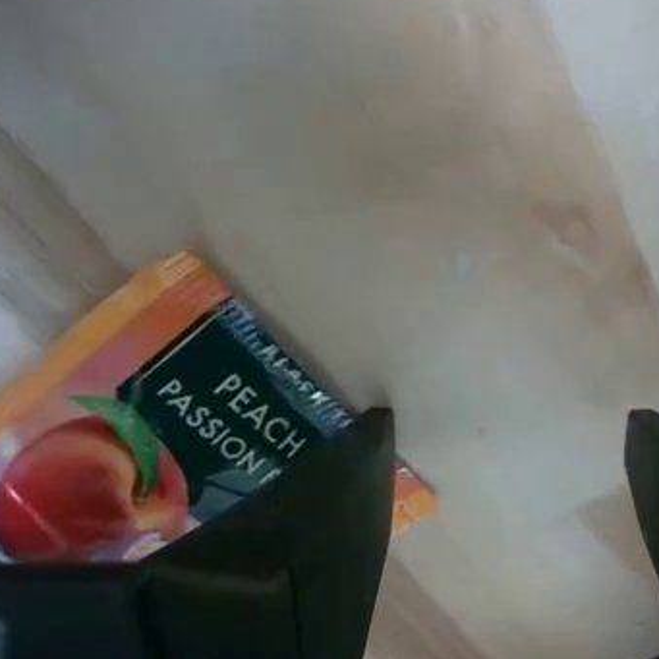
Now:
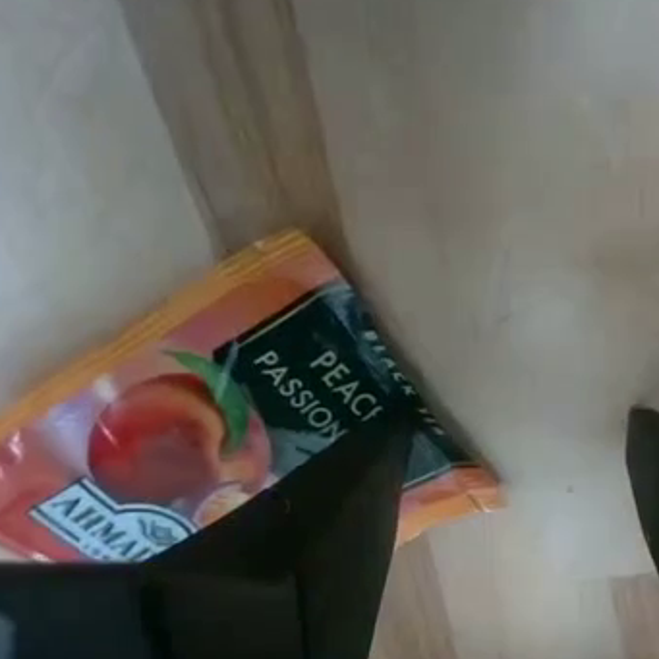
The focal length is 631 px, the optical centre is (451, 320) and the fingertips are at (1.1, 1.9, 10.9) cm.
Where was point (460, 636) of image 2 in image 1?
[463, 619]
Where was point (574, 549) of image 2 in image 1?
[527, 494]
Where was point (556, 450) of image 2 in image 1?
[453, 388]
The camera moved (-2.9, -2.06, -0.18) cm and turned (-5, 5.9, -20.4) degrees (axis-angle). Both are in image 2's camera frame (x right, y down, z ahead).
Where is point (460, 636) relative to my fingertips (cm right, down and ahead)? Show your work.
Match in image 1: (463, 619)
Lens distortion: small
Corrected for the turn = (463, 619) rotated by (5, -5.9, 20.4) degrees = (307, 533)
Parallax in x = 307 − 460 = -153 px
Pixels from centre = 307 − 451 = -144 px
Depth = (focal length × move right − pixels from centre × move ahead) ÷ parallax = (631 × (-2.9) − (-144) × (-0.18)) ÷ (-153) = (-1829.9 − 25.92) ÷ (-153) = -1855.82 ÷ (-153) = 12.1 cm
Right of the camera = (x − centre x) × depth ÷ focal length = (460 − 451) × 12.1 ÷ 631 = 0.2 cm
Down from the camera = (y − centre y) × depth ÷ focal length = (636 − 320) × 12.1 ÷ 631 = 6.1 cm
Offset = (right, down, depth) − fingertips = (0.2, 6.1, 12.1) − (1.1, 1.9, 10.9) = (-0.9, 4.2, 1.2) cm
Is that point where the fingertips would close? no
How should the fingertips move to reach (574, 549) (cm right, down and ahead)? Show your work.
Match in image 1: (527, 494)
Lens distortion: small
Corrected for the turn = (527, 494) rotated by (5, -5.9, 20.4) degrees = (408, 441)
Parallax in x = 408 − 574 = -166 px
Pixels from centre = 408 − 451 = -43 px
Depth = (focal length × move right − pixels from centre × move ahead) ÷ parallax = (631 × (-2.9) − (-43) × (-0.18)) ÷ (-166) = (-1829.9 − 7.74) ÷ (-166) = -1837.64 ÷ (-166) = 11.1 cm
Right of the camera = (x − centre x) × depth ÷ focal length = (574 − 451) × 11.1 ÷ 631 = 2.2 cm
Down from the camera = (y − centre y) × depth ÷ focal length = (549 − 320) × 11.1 ÷ 631 = 4.0 cm
Offset = (right, down, depth) − fingertips = (2.2, 4.0, 11.1) − (1.1, 1.9, 10.9) = (1.1, 2.1, 0.2) cm
Is that point where the fingertips would close? no
